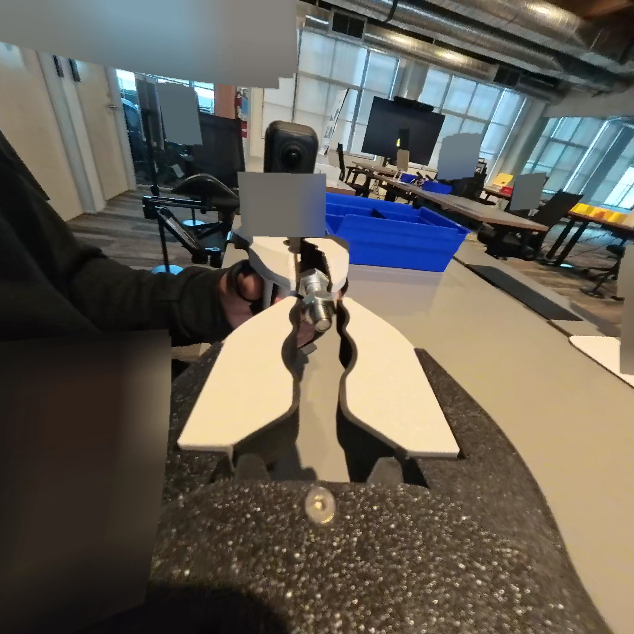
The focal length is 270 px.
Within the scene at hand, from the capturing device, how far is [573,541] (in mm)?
194

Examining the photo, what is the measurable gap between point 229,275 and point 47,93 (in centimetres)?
331.8

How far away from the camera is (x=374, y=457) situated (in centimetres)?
6.8

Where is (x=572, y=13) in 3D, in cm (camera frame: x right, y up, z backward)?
(360.1, 425.5, -374.8)

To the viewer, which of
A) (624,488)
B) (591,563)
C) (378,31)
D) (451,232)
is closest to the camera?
(591,563)

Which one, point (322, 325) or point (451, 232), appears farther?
point (451, 232)

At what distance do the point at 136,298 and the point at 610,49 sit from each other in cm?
724.4

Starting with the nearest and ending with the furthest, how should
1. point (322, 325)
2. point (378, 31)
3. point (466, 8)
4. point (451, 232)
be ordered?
point (322, 325)
point (451, 232)
point (466, 8)
point (378, 31)

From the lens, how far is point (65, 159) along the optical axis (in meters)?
2.374

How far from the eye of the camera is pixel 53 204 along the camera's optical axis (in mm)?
2235

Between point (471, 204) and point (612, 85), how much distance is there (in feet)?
16.649

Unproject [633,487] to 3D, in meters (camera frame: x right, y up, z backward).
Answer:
(0.284, -0.153, -0.238)

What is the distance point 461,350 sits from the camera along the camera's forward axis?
37.4cm

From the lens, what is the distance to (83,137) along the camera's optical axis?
2.473m

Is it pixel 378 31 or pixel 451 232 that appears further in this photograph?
pixel 378 31

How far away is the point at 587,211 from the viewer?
359.3 cm

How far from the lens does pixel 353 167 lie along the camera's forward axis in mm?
4216

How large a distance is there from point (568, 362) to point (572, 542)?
292 mm

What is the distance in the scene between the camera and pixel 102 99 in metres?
2.928

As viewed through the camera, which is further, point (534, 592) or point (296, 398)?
point (296, 398)

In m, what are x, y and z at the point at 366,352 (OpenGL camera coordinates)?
(0.017, -0.012, -0.089)

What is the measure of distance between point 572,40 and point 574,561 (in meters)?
6.728

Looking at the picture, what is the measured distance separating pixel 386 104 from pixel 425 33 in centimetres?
99.7
